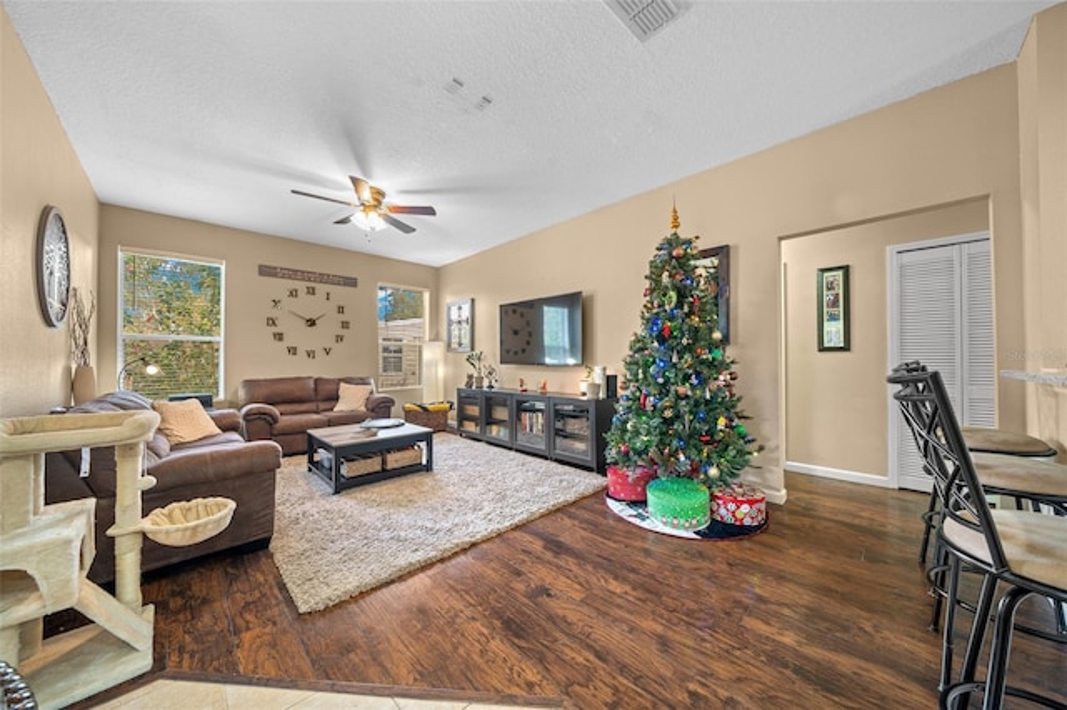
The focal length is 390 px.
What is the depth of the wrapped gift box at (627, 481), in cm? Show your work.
Edges: (606, 476), (653, 476)
Real size ≈ 37.0 cm
Size in the image = 653 - 606 = 47 px
Distance = focal length × real size / size in the image = 390 × 37.0 / 47 = 307.0 cm
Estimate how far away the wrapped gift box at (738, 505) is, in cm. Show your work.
Edges: (711, 505), (766, 505)
Real size ≈ 36.8 cm
Size in the image = 766 - 711 = 55 px
Distance = focal length × real size / size in the image = 390 × 36.8 / 55 = 260.9 cm
